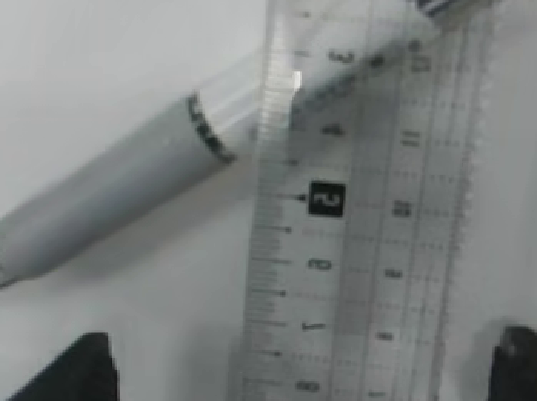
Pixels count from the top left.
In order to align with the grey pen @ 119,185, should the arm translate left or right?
left
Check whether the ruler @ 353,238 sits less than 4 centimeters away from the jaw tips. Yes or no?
yes
